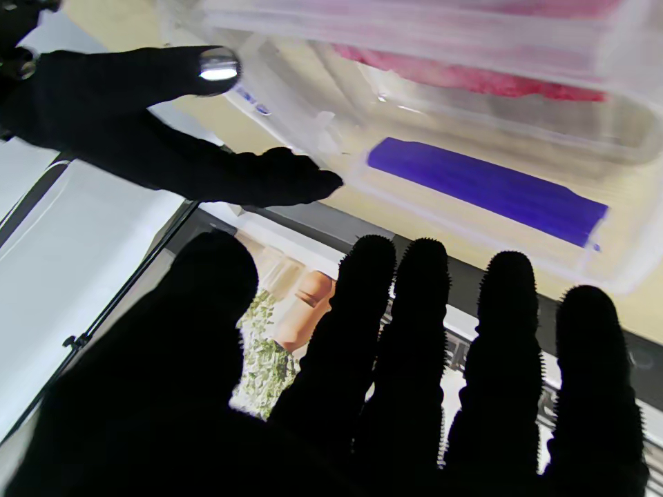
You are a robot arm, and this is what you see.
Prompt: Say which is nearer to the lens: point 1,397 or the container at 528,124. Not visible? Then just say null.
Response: the container at 528,124

